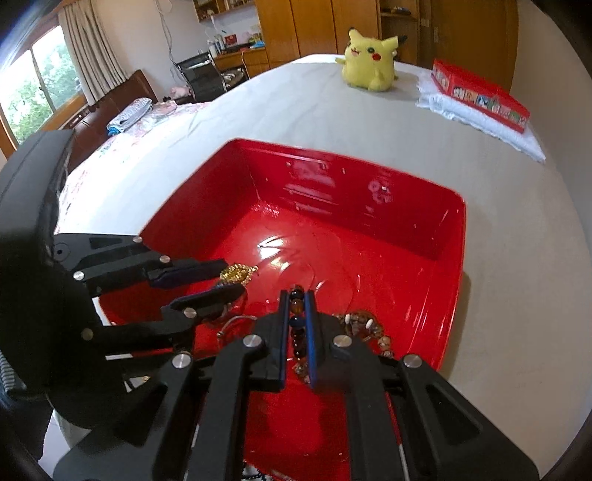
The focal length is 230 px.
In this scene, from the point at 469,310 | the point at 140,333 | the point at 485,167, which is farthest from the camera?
the point at 485,167

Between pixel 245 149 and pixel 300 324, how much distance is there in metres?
0.207

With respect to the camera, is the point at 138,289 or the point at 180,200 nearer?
the point at 138,289

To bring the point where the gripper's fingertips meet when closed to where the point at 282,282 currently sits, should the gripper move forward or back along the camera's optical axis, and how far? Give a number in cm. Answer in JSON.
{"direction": "forward", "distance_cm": 7.6}

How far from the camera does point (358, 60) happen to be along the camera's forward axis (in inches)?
14.35

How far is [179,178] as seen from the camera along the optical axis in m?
0.325

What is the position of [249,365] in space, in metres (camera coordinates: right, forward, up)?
(-0.017, 0.070, -0.043)

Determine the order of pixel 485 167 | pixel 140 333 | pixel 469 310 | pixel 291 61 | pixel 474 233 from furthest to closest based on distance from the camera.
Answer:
pixel 291 61 → pixel 485 167 → pixel 474 233 → pixel 469 310 → pixel 140 333

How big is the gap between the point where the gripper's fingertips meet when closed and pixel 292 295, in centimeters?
1.5

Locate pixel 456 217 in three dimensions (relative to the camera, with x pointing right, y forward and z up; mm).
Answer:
(129, 150, 21)

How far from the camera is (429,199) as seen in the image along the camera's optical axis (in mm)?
169

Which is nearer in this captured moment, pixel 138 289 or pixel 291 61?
pixel 138 289

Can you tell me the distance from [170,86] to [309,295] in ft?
10.009

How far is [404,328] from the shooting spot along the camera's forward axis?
0.163 metres

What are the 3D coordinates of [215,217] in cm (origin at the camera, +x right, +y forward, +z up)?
(-9.5, 24.9, 2.9)

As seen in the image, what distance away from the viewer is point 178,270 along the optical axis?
0.134 meters

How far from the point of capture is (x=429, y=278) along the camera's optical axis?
0.597 ft

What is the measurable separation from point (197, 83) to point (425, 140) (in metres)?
2.411

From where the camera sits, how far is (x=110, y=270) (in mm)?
102

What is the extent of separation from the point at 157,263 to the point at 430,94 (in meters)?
0.576

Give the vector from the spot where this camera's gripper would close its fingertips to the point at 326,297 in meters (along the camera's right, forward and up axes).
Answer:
(0.024, 0.061, -0.011)

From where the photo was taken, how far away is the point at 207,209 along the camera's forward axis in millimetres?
239

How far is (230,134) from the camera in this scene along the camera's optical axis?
1.233 feet

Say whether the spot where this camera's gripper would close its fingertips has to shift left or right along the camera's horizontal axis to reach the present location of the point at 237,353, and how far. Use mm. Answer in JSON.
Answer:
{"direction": "left", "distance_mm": 22}

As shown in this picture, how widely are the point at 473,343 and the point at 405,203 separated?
0.474 ft

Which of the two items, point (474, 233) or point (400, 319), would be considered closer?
point (400, 319)

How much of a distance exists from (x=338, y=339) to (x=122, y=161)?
6.085 feet
